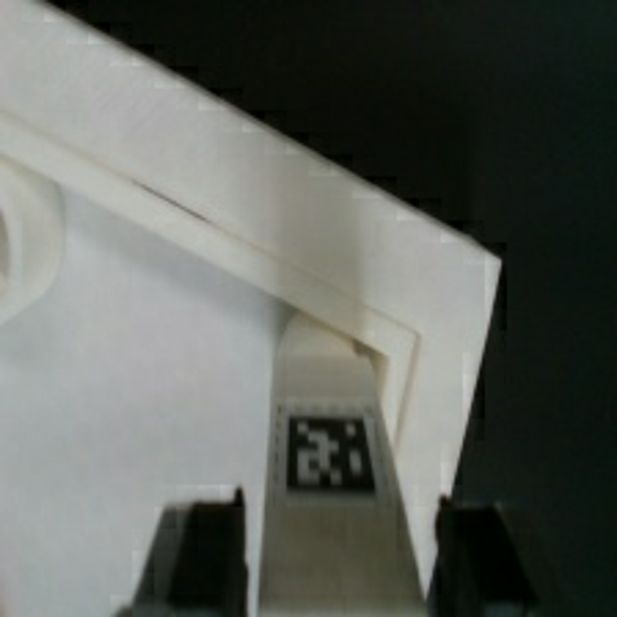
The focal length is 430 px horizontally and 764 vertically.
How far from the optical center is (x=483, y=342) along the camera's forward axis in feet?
0.472

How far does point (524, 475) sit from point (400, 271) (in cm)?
8.5

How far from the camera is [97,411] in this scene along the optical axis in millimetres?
170

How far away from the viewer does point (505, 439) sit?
0.178m

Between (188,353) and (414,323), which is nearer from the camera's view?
(414,323)

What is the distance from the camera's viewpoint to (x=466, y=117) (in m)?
0.161

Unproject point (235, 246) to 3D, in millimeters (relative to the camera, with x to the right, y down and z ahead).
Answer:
(-25, -10, 138)

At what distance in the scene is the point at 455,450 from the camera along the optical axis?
0.148 metres

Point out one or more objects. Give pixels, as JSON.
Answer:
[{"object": "leg", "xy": [331, 455]}]

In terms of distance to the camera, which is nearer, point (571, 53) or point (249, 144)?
point (249, 144)

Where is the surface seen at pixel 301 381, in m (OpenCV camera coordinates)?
(-0.003, 0.012, 0.115)

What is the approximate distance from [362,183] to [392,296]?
23mm

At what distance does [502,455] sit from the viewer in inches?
7.04

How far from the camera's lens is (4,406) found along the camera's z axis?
0.554ft

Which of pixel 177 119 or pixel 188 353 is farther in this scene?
pixel 188 353

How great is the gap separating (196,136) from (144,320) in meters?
0.055

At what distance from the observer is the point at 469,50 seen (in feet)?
0.520

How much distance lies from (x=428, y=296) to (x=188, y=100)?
8.2cm
